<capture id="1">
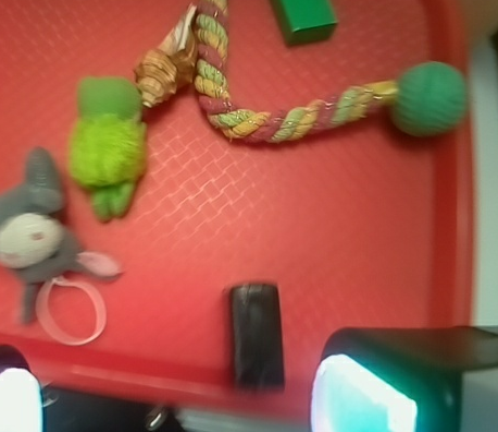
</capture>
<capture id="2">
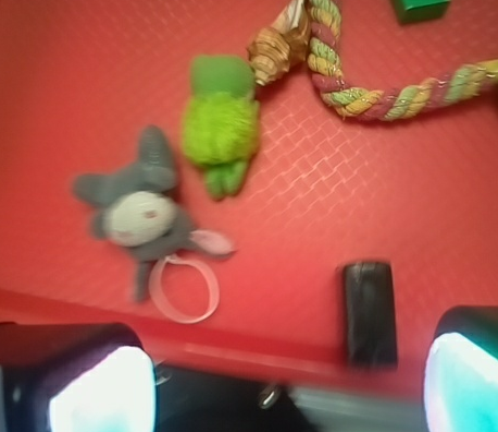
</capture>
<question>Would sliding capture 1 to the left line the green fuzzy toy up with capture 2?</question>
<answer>No.</answer>
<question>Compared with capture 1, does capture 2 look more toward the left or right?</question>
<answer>Left.</answer>
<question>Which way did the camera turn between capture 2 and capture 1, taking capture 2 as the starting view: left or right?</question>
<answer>Right.</answer>
